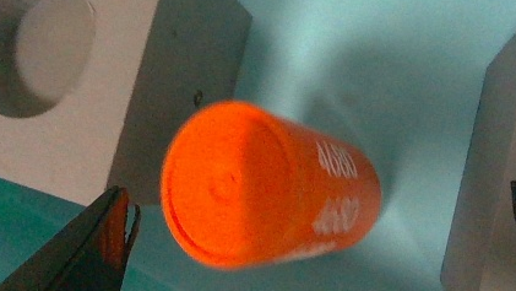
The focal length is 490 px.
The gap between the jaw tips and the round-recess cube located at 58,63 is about 117 mm.
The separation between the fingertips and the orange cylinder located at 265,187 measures 11 mm.
